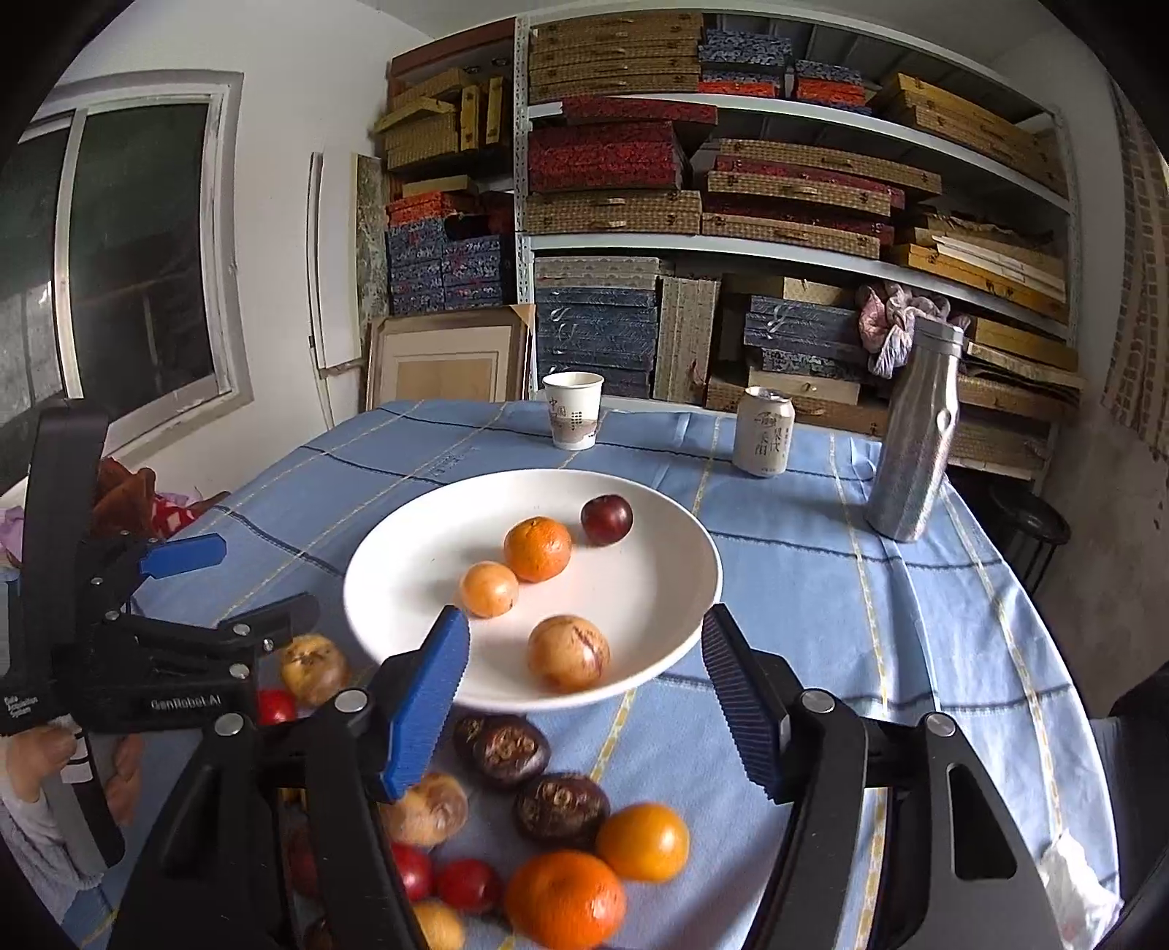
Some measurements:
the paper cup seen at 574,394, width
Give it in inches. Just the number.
2.3

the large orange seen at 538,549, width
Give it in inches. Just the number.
1.8

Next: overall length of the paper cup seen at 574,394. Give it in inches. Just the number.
3.9

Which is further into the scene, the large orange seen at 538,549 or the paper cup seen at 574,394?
paper cup

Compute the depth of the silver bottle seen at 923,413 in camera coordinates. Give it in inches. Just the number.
12.3

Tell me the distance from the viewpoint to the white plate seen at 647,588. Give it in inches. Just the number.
12.3

